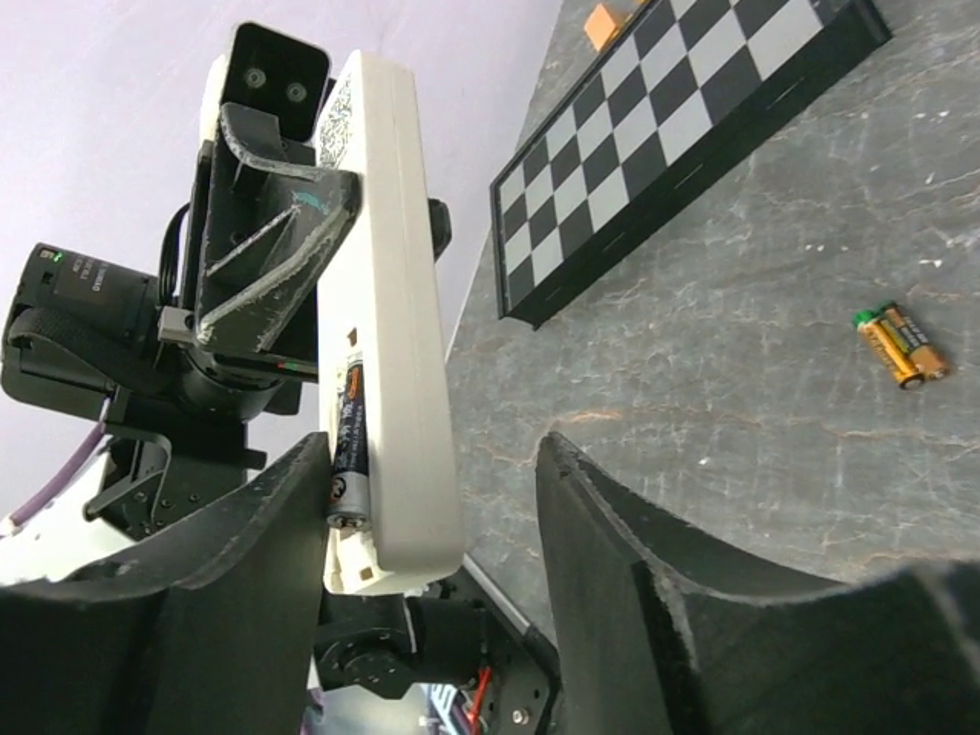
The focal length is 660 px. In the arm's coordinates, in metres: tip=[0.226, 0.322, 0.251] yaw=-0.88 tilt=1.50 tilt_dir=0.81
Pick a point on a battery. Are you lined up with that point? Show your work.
Battery: pixel (907, 375)
Where the gripper would land if lowered vertically: (435, 444)
Error right in the image ~ 0.006 m
Error up in the image ~ 0.083 m
Image right, in the arm's axes = (cos(yaw), sin(yaw)) = (cos(-0.88), sin(-0.88)) = (0.637, -0.771)
Image up, in the arm's axes = (-sin(yaw), cos(yaw)) = (0.771, 0.637)
Move = error right * image right + error up * image up = 0.006 * (0.637, -0.771) + 0.083 * (0.771, 0.637) = (0.068, 0.048) m
Target = tip + move = (0.226, 0.322) + (0.068, 0.048) = (0.294, 0.370) m
Length of the move = sqrt(0.068**2 + 0.048**2) = 0.083 m
Lined up (within 0.02 m)? 0.083 >= 0.02, so no
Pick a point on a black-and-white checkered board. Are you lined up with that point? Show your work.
Black-and-white checkered board: pixel (700, 52)
Where the gripper would land if lowered vertically: (435, 444)
Error right in the image ~ -0.017 m (measured parallel to the ground, though from here the point appears right of the landing spot)
Error up in the image ~ 0.324 m
Image right, in the arm's axes = (cos(yaw), sin(yaw)) = (cos(-0.88), sin(-0.88)) = (0.637, -0.771)
Image up, in the arm's axes = (-sin(yaw), cos(yaw)) = (0.771, 0.637)
Move = error right * image right + error up * image up = -0.017 * (0.637, -0.771) + 0.324 * (0.771, 0.637) = (0.239, 0.219) m
Target = tip + move = (0.226, 0.322) + (0.239, 0.219) = (0.465, 0.541) m
Length of the move = sqrt(0.239**2 + 0.219**2) = 0.324 m
Lined up (within 0.02 m)? 0.324 >= 0.02, so no
